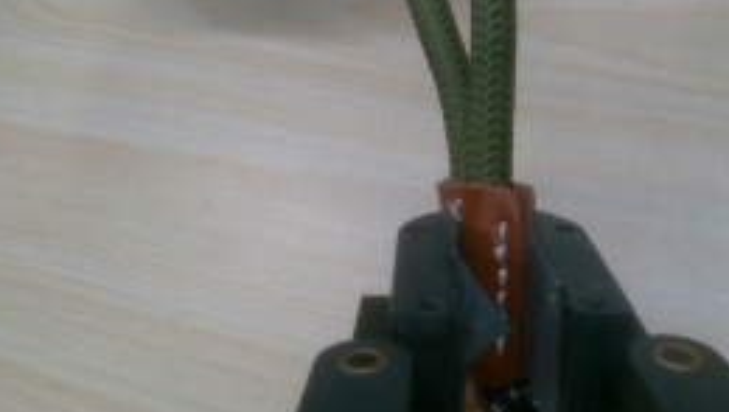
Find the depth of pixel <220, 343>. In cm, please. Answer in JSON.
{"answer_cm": 18.7}

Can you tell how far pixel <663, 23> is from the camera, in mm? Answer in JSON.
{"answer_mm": 178}

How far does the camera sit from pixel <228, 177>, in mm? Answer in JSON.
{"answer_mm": 209}

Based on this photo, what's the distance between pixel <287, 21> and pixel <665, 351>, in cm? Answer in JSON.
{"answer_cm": 19.4}

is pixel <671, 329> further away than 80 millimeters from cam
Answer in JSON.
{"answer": true}

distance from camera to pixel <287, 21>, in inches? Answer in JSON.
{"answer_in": 8.9}

